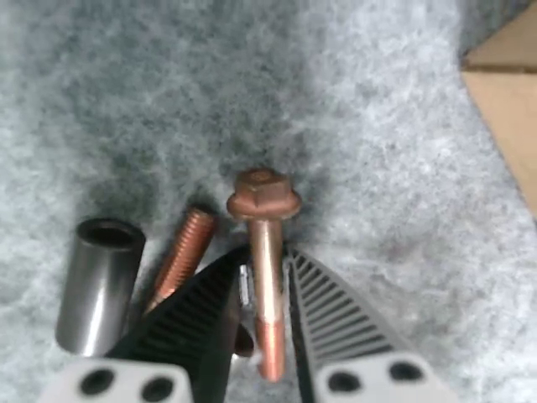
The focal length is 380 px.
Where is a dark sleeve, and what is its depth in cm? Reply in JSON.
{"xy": [99, 283], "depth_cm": 10.0}
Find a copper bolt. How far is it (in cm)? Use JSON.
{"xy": [264, 201], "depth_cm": 9.9}
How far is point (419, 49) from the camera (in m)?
0.107
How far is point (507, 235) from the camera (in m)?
0.133
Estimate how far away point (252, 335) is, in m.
0.126
